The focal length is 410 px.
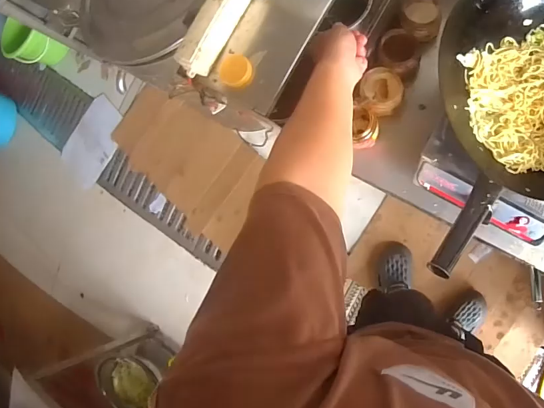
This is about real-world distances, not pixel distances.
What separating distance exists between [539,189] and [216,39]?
1.633 ft

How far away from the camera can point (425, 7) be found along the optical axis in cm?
67.5

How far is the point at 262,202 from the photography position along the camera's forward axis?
358mm

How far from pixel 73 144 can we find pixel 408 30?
4.957 feet

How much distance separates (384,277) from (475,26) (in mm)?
869

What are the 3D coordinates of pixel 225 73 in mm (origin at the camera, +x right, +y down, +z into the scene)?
(-61, -157, 488)

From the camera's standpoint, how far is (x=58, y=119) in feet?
5.525

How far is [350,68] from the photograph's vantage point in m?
0.496

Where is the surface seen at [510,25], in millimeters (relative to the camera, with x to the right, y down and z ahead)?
(381, -295, 546)

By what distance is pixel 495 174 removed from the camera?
0.523 meters

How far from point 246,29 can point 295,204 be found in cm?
26.2

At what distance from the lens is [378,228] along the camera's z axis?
4.225ft

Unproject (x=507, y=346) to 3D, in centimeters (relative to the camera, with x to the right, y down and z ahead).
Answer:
(74.5, 49.4, 113.9)

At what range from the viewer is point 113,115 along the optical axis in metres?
1.607

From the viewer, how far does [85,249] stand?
166.0 cm

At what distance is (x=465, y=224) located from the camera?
1.646ft
